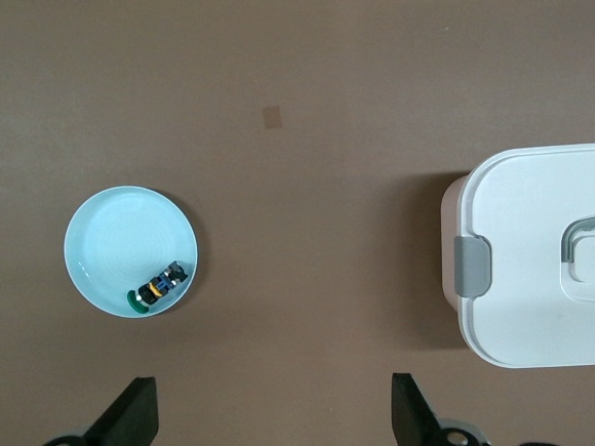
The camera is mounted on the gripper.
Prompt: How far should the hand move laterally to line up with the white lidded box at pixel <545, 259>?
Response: right 26.4 centimeters

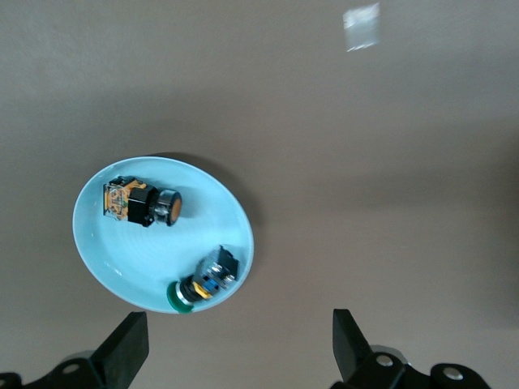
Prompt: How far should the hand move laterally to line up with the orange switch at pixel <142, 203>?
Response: left 10.1 centimeters

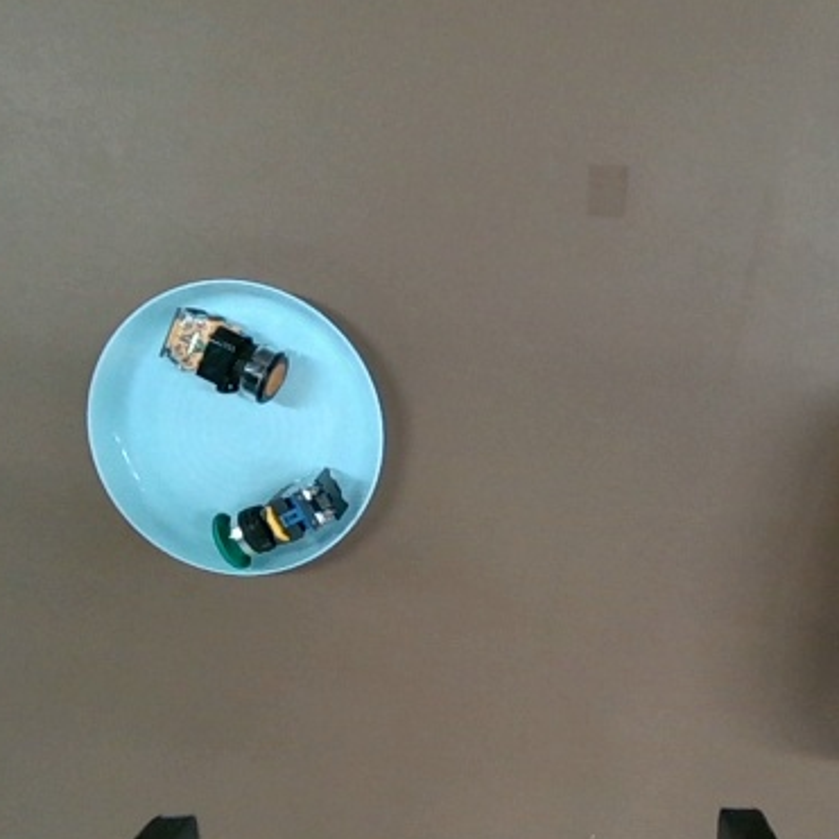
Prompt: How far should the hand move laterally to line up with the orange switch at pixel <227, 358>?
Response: left 16.3 centimeters

